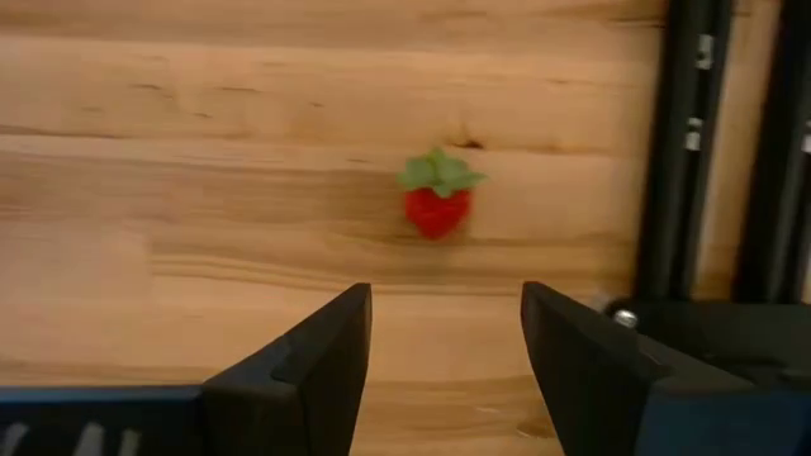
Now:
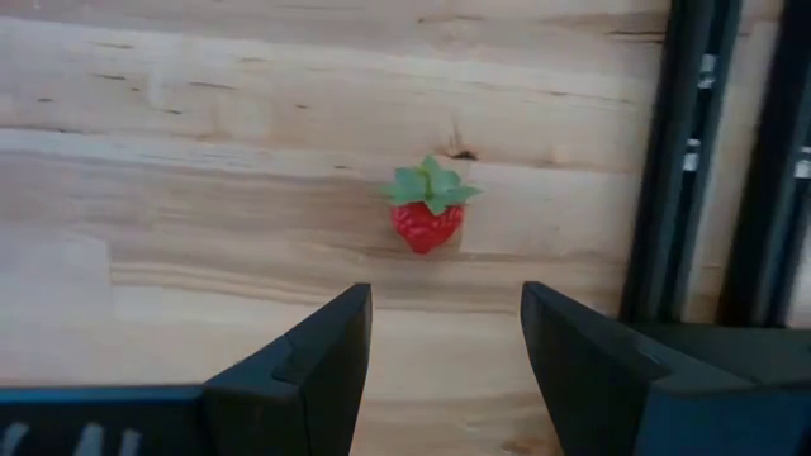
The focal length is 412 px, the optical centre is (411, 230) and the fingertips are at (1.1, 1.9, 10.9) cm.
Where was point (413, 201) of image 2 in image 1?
[423, 187]
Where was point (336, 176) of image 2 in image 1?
[353, 169]
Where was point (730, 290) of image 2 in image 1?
[742, 268]
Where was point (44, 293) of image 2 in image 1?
[92, 284]
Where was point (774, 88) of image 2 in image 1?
[777, 63]
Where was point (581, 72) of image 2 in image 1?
[584, 60]
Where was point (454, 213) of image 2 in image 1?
[461, 198]
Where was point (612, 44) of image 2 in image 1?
[613, 31]
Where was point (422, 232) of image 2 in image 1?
[432, 218]
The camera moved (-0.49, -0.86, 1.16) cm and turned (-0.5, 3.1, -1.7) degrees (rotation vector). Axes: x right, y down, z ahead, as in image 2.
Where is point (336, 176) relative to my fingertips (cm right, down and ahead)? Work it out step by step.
In image 1: (353, 169)
Lens distortion: small
With the camera's turn undone = (353, 169) rotated by (0.5, -3.1, 1.7) degrees = (332, 163)
Disparity in y = 163 − 176 = -13 px
Pixels from centre = 163 − 230 = -67 px
Depth = (focal length × move down − pixels from centre × move ahead) / disparity = (412 × (-0.86) − (-67) × 1.16) / (-13) = (-354.32 − (-77.72)) / (-13) = -276.6 / (-13) = 21.3 cm
Right of the camera = (x − centre x) × depth / focal length = (336 − 411) × 21.3 / 412 = -3.9 cm
Down from the camera = (y − centre y) × depth / focal length = (176 − 230) × 21.3 / 412 = -2.8 cm
From the fingertips = (right, down, depth) − fingertips = (-3.9, -2.8, 21.3) − (1.1, 1.9, 10.9) = (-5.0, -4.7, 10.4) cm
Would closing now pinch that exact spot? no
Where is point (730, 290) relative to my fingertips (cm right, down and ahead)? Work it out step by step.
In image 1: (742, 268)
Lens distortion: small
With the camera's turn undone = (742, 268) rotated by (0.5, -3.1, 1.7) degrees = (705, 272)
Disparity in x = 705 − 730 = -25 px
Pixels from centre = 705 − 411 = 294 px
Depth = (focal length × move right − pixels from centre × move ahead) / disparity = (412 × (-0.49) − 294 × 1.16) / (-25) = (-201.88 − 341.04) / (-25) = -542.92 / (-25) = 21.7 cm
Right of the camera ≈ 17.0 cm
Down from the camera ≈ 3.2 cm
From the fingertips = (right, down, depth) − fingertips = (17.0, 3.2, 21.7) − (1.1, 1.9, 10.9) = (15.9, 1.3, 10.8) cm
Would closing now pinch that exact spot? no
